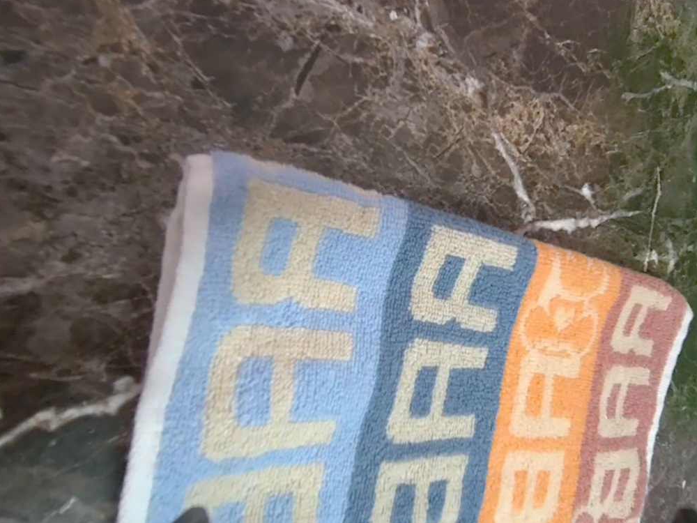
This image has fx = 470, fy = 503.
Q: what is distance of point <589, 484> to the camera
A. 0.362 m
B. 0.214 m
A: B
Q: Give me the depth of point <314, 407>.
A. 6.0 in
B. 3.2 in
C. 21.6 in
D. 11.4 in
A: A
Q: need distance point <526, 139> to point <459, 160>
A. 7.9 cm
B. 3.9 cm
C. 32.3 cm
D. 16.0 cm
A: B
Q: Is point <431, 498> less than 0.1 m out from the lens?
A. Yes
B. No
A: B
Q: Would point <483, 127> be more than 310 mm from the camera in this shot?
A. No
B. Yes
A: A
